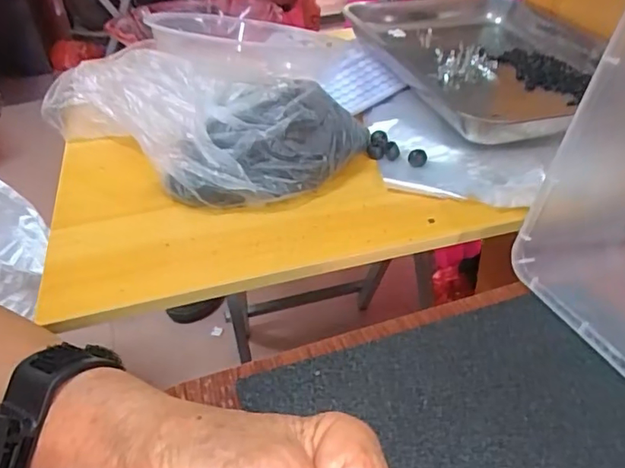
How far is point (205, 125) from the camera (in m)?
0.42
